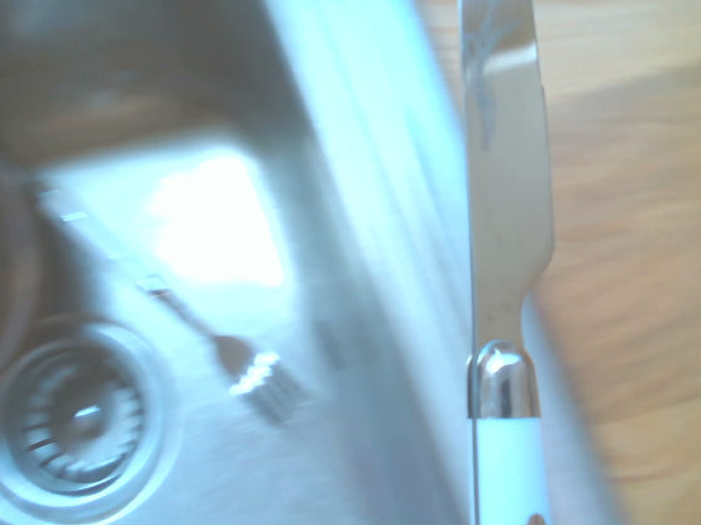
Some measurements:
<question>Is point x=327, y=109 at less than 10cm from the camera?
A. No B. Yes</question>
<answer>A.</answer>
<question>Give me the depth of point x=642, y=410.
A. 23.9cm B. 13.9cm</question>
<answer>A.</answer>
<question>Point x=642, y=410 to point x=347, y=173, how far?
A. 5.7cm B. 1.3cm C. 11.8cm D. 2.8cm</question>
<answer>C.</answer>
